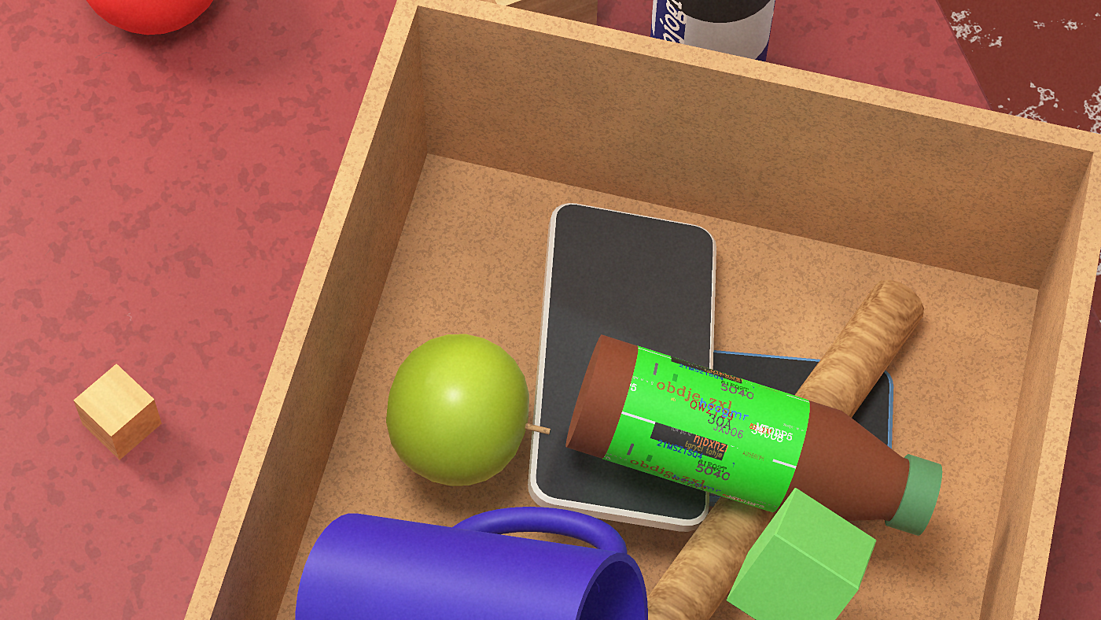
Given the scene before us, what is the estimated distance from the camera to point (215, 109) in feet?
3.667

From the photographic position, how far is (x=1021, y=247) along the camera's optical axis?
1.047 m

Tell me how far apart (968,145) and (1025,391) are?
11.4cm

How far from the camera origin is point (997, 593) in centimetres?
95.2

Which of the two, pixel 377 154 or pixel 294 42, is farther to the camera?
pixel 294 42

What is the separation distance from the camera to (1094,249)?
95.0 cm

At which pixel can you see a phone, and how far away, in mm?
(631, 303), 1032 mm

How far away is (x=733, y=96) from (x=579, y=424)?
0.161m

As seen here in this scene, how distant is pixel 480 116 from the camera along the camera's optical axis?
1.065 meters

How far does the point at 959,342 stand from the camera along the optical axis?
1.062 metres

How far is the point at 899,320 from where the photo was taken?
1036 millimetres

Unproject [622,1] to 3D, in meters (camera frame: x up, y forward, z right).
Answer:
(0.147, 1.148, 0.034)

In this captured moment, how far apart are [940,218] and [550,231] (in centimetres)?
16.9

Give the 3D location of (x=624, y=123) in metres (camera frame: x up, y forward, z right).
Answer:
(0.080, 1.040, 0.032)

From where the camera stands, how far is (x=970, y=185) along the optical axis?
1.015m

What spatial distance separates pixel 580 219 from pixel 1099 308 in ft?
2.917

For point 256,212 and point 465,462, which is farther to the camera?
point 256,212

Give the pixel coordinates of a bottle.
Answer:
(742, 439)

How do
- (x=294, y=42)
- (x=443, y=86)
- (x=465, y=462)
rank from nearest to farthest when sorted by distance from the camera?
(x=465, y=462), (x=443, y=86), (x=294, y=42)
